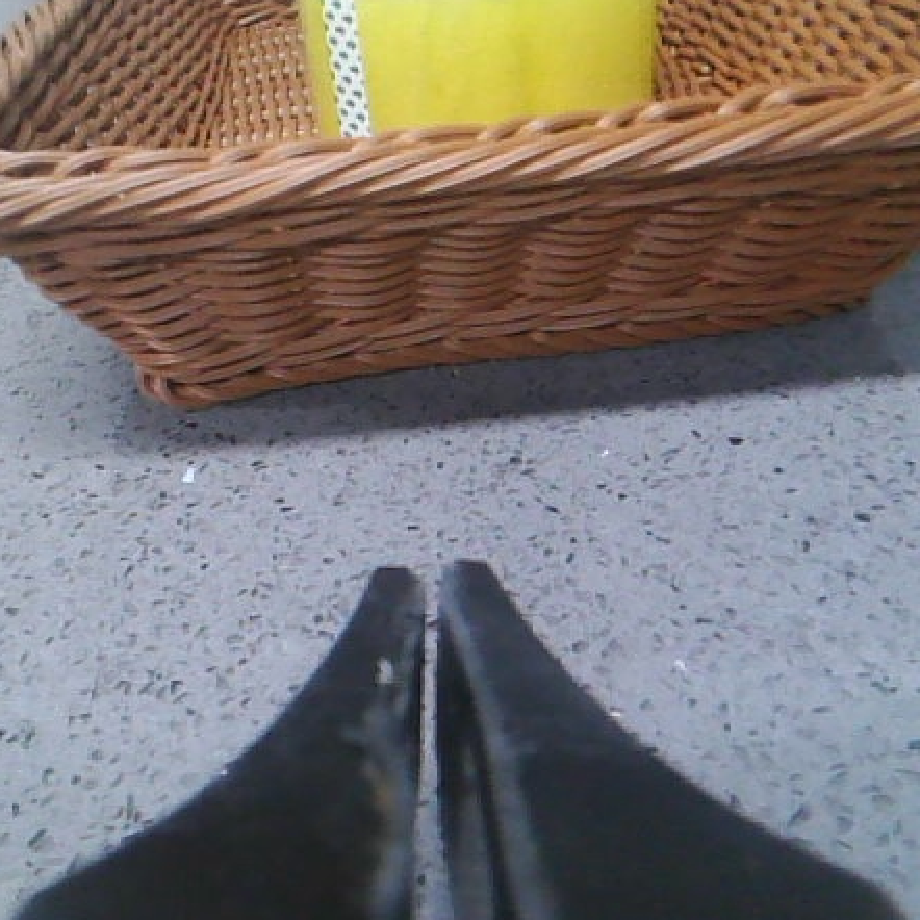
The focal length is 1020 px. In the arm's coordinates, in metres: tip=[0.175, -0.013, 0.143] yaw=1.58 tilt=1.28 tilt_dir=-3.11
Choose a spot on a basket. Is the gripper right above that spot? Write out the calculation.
Basket: pixel (486, 250)
Going straight down, the gripper lands at: (430, 879)
Gap right in the picture ≈ 0.014 m
Gap up in the picture ≈ 0.102 m
Picture right, in the arm's axes = (cos(yaw), sin(yaw)) = (cos(1.58), sin(1.58)) = (-0.009, 1.000)
Picture up, in the arm's axes = (-sin(yaw), cos(yaw)) = (-1.000, -0.009)
Move = gap right × picture right + gap up × picture up = 0.014 × (-0.009, 1.000) + 0.102 × (-1.000, -0.009) = (-0.102, 0.013) m
Target = tip + move = (0.175, -0.013) + (-0.102, 0.013) = (0.073, 0.000) m
Distance to move = √((-0.102)² + 0.013²) = 0.103 m
Lined up (within 0.02 m)? 0.103 ≥ 0.02, so no
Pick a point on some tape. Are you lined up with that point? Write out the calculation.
Tape: pixel (473, 32)
Going straight down, the gripper lands at: (430, 879)
Gap right in the picture ≈ 0.016 m
Gap up in the picture ≈ 0.203 m
Picture right, in the arm's axes = (cos(yaw), sin(yaw)) = (cos(1.58), sin(1.58)) = (-0.009, 1.000)
Picture up, in the arm's axes = (-sin(yaw), cos(yaw)) = (-1.000, -0.009)
Move = gap right × picture right + gap up × picture up = 0.016 × (-0.009, 1.000) + 0.203 × (-1.000, -0.009) = (-0.203, 0.014) m
Target = tip + move = (0.175, -0.013) + (-0.203, 0.014) = (-0.028, 0.001) m
Distance to move = √((-0.203)² + 0.014²) = 0.203 m
Lined up (within 0.02 m)? 0.203 ≥ 0.02, so no
